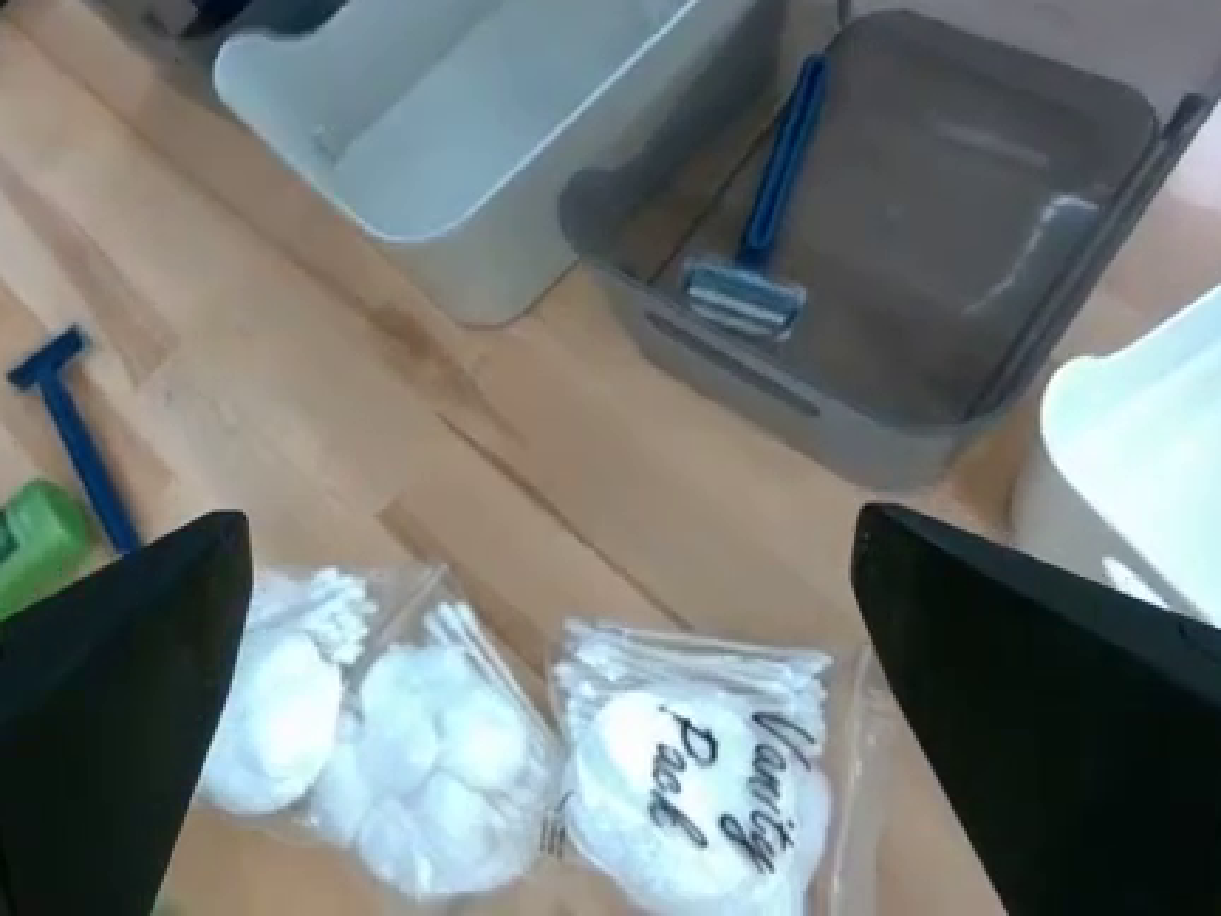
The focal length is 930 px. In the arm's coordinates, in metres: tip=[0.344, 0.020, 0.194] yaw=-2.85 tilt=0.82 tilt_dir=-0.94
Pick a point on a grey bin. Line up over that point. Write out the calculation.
Grey bin: at (1035, 43)
Going straight down, the gripper lands at: (735, 701)
Offset right in the image ≈ 0.130 m
Offset up in the image ≈ 0.229 m
Image right, in the arm's axes = (cos(yaw), sin(yaw)) = (cos(-2.85), sin(-2.85)) = (-0.958, -0.287)
Image up, in the arm's axes = (-sin(yaw), cos(yaw)) = (0.287, -0.958)
Move = offset right · image right + offset up · image up = 0.130 · (-0.958, -0.287) + 0.229 · (0.287, -0.958) = (-0.059, -0.257) m
New position = tip + move = (0.344, 0.020) + (-0.059, -0.257) = (0.285, -0.237) m
Distance to move = √((-0.059)² + (-0.257)²) = 0.264 m
Already lined up (within 0.02 m)? 0.264 ≥ 0.02, so no
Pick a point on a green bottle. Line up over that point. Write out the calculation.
Green bottle: at (18, 558)
Going straight down, the gripper lands at: (735, 701)
Offset right in the image ≈ -0.261 m
Offset up in the image ≈ 0.058 m
Image right, in the arm's axes = (cos(yaw), sin(yaw)) = (cos(-2.85), sin(-2.85)) = (-0.958, -0.287)
Image up, in the arm's axes = (-sin(yaw), cos(yaw)) = (0.287, -0.958)
Move = offset right · image right + offset up · image up = -0.261 · (-0.958, -0.287) + 0.058 · (0.287, -0.958) = (0.267, 0.019) m
New position = tip + move = (0.344, 0.020) + (0.267, 0.019) = (0.611, 0.039) m
Distance to move = √(0.267² + 0.019²) = 0.268 m
Already lined up (within 0.02 m)? 0.268 ≥ 0.02, so no
